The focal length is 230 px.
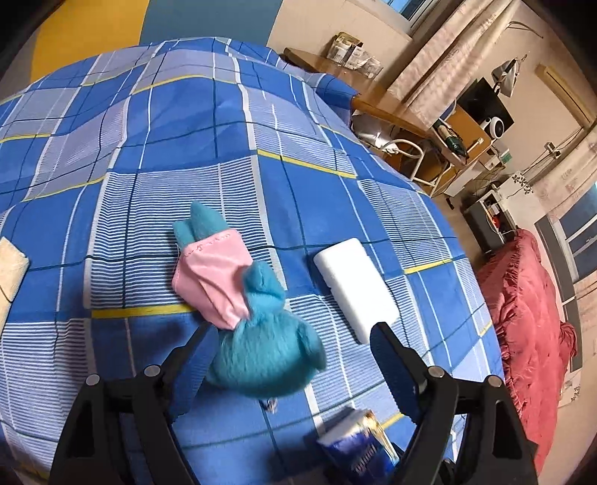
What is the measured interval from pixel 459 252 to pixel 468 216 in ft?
6.90

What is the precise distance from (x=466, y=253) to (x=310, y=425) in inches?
78.46

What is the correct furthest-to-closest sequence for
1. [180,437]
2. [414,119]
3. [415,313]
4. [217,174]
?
[414,119] > [415,313] > [217,174] > [180,437]

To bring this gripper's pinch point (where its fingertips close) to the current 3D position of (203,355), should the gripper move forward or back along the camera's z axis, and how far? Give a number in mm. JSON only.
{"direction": "back", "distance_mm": 41}

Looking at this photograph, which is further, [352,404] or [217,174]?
[217,174]

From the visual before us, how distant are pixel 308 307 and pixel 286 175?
0.472 feet

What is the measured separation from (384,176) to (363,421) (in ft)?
1.24

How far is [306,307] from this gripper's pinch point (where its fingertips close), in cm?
7.2

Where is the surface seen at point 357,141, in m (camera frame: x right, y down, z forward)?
(0.140, -0.261, 0.443)

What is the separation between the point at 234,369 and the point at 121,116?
340mm

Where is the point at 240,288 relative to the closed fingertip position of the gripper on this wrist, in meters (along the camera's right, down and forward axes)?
(-0.031, -0.018, 0.000)

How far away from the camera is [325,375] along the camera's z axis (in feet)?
0.59

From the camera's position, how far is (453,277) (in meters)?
0.33

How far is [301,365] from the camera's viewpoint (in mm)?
120

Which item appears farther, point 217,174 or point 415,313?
point 415,313

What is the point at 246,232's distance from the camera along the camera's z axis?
0.21m

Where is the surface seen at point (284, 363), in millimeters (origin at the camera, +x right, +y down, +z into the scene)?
(-5, 57, 118)

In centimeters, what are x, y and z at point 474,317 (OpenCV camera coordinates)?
(33.2, 10.4, 31.6)

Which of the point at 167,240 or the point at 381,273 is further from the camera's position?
the point at 381,273

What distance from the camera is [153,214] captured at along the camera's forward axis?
0.597 ft

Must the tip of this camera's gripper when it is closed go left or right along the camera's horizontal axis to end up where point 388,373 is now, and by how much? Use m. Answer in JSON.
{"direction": "right", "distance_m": 0.040}

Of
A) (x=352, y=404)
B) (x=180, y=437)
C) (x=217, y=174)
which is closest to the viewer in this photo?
(x=180, y=437)

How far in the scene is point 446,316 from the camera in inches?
10.92

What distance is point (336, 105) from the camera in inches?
20.59

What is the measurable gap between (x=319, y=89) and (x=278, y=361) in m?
0.69

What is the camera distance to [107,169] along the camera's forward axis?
0.578ft

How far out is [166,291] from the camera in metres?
0.16
